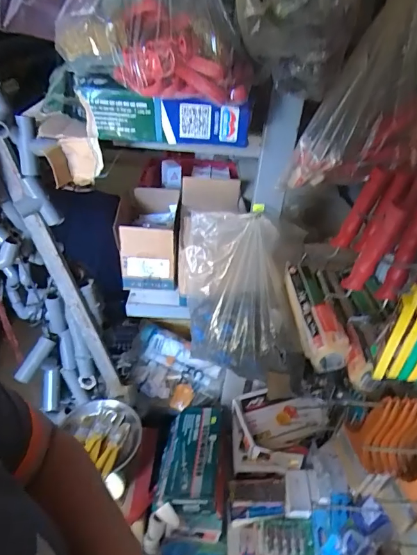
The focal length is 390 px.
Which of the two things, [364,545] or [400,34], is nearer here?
[400,34]

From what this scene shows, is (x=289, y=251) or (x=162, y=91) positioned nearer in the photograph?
(x=162, y=91)

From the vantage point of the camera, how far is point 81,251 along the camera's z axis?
1568mm

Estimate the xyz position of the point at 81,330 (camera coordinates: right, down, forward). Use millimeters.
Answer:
(-323, 137, 996)

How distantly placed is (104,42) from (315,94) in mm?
313

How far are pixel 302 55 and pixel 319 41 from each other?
0.125 feet

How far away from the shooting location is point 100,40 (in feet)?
1.757

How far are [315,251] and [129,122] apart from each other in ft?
1.572

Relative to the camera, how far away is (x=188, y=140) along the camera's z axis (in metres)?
0.631

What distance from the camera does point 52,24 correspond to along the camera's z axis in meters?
0.592

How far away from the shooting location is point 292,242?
0.849m

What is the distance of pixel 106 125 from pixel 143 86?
0.109 m

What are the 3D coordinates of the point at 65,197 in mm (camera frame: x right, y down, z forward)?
(-564, -314, 1561)

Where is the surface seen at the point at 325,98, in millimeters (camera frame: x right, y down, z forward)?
(184, -282, 619)

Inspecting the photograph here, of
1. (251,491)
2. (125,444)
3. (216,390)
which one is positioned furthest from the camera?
(216,390)

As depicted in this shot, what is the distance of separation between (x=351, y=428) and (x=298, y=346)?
243mm

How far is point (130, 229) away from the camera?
89.6cm

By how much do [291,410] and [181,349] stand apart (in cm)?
38.4

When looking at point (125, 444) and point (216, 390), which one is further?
point (216, 390)

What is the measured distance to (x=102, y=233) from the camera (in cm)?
156.5

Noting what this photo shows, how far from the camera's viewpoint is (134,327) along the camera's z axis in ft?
5.667

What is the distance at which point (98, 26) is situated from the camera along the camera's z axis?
0.528 metres

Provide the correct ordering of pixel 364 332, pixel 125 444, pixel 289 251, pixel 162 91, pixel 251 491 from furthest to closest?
pixel 251 491 → pixel 125 444 → pixel 289 251 → pixel 364 332 → pixel 162 91
